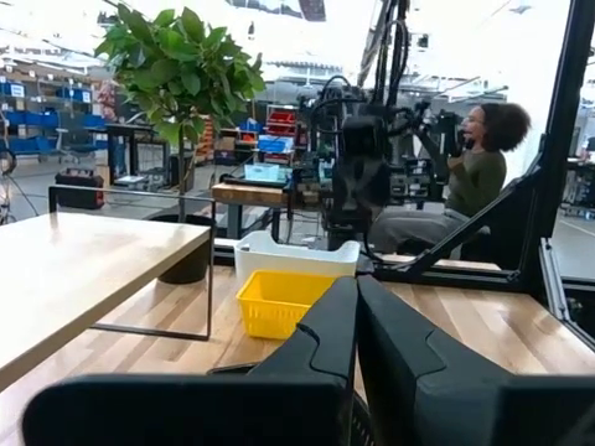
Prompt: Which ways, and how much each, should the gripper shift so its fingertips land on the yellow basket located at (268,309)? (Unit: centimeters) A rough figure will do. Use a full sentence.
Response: Using the gripper's own axes, the move from the fingertips to the yellow basket located at (268,309) is 8 cm left, 21 cm down and 34 cm forward.

